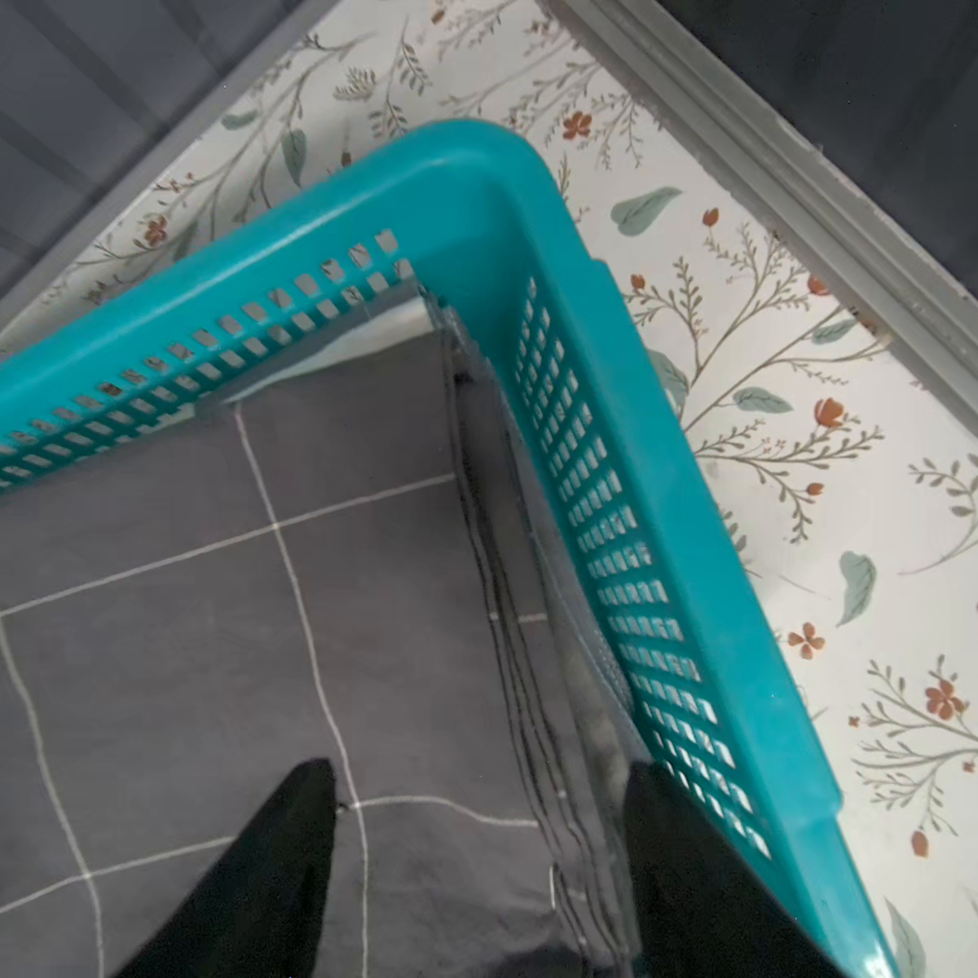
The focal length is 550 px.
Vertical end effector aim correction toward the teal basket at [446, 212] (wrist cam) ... Up.
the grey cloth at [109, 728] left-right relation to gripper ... Left.
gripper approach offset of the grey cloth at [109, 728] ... 2.4 inches.
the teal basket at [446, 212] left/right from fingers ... Left by 0.6 inches.
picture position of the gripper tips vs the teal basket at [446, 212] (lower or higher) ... Lower.
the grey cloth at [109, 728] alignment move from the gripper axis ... Left by 4.9 inches and down by 2.2 inches.
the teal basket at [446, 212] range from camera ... 6.7 inches.
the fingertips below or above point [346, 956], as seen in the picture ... Above.
